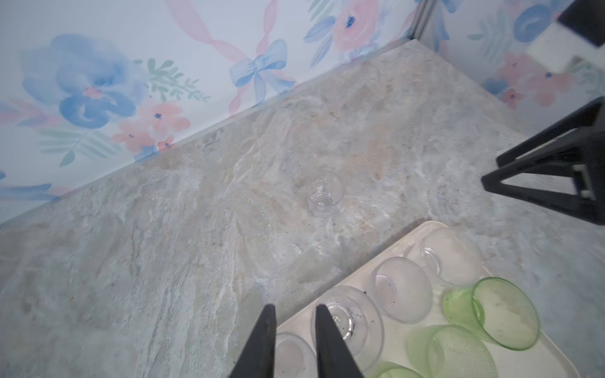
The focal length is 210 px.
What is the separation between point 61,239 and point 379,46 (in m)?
0.882

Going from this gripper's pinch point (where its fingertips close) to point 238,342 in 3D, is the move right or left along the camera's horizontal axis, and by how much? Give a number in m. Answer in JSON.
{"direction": "left", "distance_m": 0.089}

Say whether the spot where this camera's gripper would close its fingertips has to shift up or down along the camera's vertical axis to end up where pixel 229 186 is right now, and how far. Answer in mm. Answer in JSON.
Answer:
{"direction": "up", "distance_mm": 63}

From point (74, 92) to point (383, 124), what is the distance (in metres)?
0.583

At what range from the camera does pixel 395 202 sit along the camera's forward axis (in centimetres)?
40.9

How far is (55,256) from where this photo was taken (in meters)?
0.384

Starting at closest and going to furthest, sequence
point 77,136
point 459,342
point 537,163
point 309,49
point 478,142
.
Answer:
point 537,163 < point 459,342 < point 77,136 < point 478,142 < point 309,49

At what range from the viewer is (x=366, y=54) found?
62.7 cm

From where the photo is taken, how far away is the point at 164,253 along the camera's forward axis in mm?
381

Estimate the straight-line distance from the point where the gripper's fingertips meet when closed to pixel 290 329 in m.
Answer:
0.269

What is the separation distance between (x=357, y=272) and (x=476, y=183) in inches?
11.81

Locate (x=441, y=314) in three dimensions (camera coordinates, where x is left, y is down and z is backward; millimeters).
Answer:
(-222, 174, -327)

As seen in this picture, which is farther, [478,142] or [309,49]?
[309,49]

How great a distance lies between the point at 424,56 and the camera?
1.940 feet

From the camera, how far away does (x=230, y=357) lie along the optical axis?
311 millimetres

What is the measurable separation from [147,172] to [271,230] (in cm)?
30.0

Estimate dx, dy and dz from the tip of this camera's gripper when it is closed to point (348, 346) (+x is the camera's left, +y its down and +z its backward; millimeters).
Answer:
(-75, 157, -215)

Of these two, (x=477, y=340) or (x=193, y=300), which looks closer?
(x=477, y=340)

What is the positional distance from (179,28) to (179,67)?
0.061 meters

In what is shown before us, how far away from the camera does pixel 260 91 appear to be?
0.534m

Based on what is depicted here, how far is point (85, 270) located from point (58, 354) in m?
0.115

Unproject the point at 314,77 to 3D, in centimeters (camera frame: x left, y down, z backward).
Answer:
(-4.7, -30.1, -59.0)

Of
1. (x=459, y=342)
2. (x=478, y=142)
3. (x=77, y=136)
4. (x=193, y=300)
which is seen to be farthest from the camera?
(x=478, y=142)

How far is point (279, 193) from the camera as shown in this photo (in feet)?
1.393

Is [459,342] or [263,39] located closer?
[459,342]

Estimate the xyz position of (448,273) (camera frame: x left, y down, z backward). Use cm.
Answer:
(-24.9, 12.3, -34.9)

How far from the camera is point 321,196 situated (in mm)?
419
